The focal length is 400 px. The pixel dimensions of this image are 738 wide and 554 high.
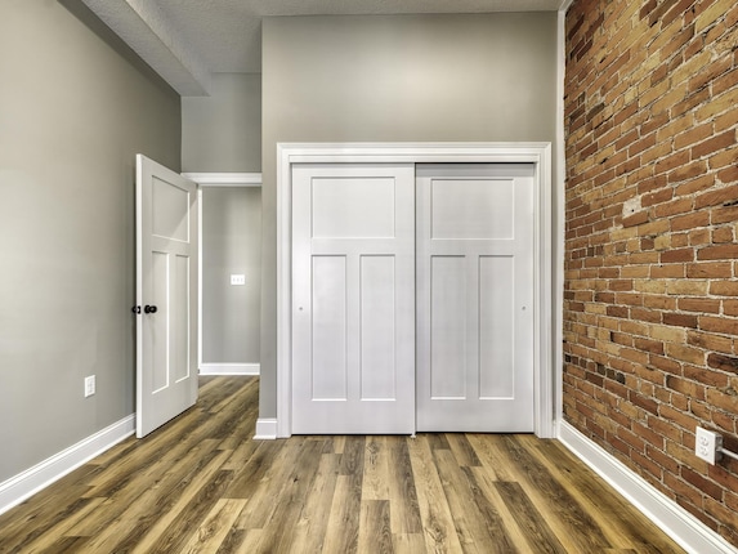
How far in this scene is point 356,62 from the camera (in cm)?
262

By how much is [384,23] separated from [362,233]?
4.55 feet

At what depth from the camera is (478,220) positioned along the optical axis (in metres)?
2.66

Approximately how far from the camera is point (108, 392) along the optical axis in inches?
101

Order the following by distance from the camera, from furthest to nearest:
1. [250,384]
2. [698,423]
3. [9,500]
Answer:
[250,384]
[9,500]
[698,423]

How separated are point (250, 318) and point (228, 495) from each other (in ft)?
8.70

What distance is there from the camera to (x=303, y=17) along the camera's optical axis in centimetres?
263

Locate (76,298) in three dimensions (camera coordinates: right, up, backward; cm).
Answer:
(-167, -12, -231)

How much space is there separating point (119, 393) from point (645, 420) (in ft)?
9.94

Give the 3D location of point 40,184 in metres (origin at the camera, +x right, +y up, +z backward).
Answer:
(-1.68, 0.47, -2.07)

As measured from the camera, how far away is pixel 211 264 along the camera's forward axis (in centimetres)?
449

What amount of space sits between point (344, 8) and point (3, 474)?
3.11 metres

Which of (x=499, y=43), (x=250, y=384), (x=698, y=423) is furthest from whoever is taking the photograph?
(x=250, y=384)

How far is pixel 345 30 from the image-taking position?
2625 millimetres

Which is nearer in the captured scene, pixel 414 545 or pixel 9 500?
pixel 414 545

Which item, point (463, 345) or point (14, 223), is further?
point (463, 345)

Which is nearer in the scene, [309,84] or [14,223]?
[14,223]

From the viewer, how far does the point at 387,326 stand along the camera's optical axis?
2.65m

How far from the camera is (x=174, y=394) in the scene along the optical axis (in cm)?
305

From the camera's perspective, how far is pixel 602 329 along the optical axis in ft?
6.94

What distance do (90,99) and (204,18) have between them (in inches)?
35.8

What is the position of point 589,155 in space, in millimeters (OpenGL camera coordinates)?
(1262, 696, -2258)

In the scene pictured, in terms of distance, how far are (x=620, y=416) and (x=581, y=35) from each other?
216cm
